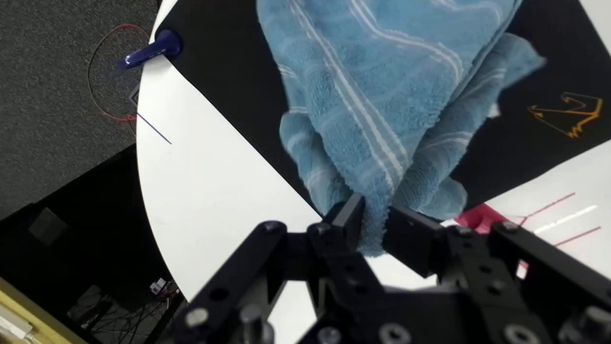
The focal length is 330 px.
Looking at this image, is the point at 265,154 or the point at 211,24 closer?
the point at 211,24

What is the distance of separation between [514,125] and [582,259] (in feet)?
0.72

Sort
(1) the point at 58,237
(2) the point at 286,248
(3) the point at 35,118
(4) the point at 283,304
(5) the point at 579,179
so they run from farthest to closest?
(3) the point at 35,118 → (1) the point at 58,237 → (4) the point at 283,304 → (5) the point at 579,179 → (2) the point at 286,248

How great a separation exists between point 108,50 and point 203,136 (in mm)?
1072

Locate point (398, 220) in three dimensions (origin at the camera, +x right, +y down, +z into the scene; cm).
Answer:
(4.2, 2.2, 15.0)

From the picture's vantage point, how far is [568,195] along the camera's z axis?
40.0cm

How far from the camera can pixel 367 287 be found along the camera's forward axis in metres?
0.09

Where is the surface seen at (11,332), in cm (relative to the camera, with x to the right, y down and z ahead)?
(-80.6, 43.9, 90.3)

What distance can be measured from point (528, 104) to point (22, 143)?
204.3 centimetres

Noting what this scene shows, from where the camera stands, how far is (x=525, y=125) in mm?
370

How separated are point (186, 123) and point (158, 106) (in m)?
0.05

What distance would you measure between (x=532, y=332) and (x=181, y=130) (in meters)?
0.48

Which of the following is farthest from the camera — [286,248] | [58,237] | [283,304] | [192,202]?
[58,237]

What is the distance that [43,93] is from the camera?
56.15 inches

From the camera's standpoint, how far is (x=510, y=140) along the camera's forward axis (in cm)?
38.1

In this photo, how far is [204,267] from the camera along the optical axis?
620 millimetres

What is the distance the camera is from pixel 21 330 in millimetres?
897

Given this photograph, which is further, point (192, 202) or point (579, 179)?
point (192, 202)

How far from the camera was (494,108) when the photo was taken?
1.208ft

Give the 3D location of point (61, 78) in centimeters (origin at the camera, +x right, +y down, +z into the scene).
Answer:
(-101.2, -38.9, 136.6)

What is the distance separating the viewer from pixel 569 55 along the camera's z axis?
0.33 meters

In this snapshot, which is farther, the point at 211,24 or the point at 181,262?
the point at 181,262

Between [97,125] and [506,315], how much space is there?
66.75 inches
